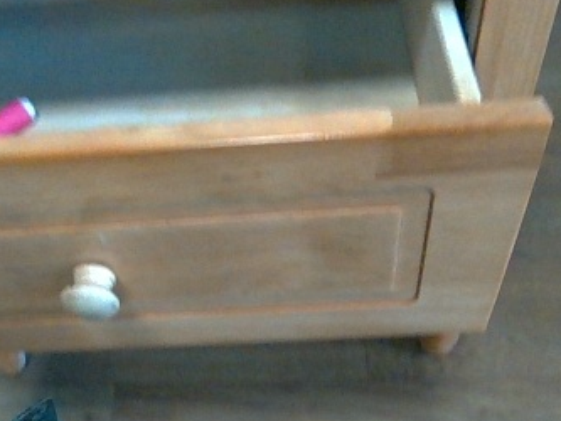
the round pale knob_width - 2.2 centimeters
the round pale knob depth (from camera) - 29.4 centimeters
